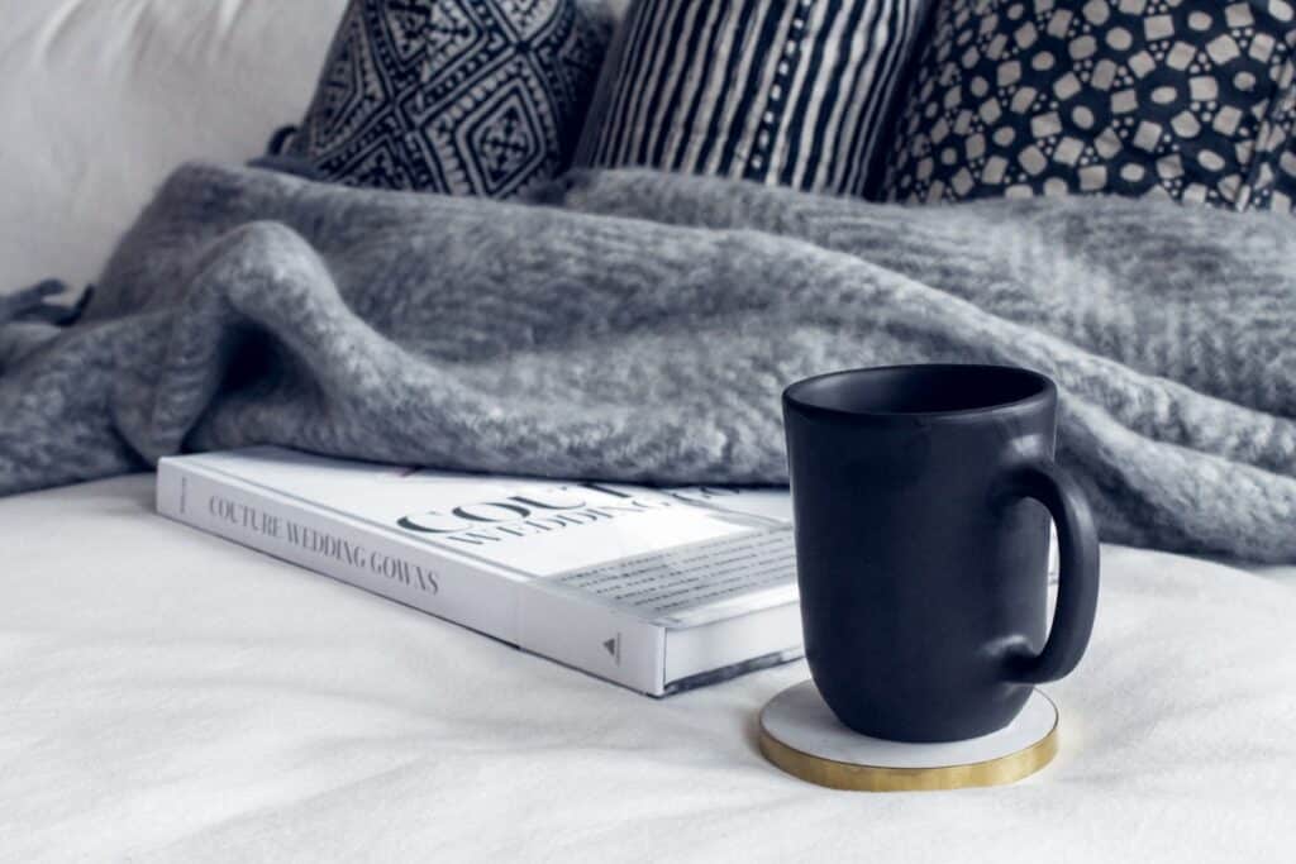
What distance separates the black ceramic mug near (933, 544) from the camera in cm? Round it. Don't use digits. sixty-nine centimetres
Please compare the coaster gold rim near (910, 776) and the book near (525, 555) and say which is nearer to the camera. the coaster gold rim
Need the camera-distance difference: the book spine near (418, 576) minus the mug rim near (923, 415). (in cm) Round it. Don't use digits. twenty centimetres
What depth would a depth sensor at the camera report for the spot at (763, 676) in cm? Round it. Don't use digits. eighty-one centimetres
